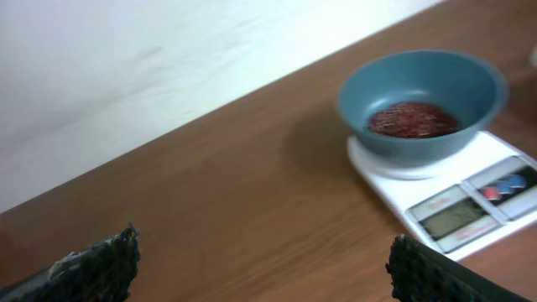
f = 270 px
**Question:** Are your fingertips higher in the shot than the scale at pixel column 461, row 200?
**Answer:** No

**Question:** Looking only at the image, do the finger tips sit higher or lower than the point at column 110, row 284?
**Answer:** Higher

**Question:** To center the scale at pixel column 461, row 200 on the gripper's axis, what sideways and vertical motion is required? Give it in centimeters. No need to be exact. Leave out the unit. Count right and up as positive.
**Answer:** (21, -10)

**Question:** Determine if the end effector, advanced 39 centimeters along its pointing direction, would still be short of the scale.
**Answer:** No

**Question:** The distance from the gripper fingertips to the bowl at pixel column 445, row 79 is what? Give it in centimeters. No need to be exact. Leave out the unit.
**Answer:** 37

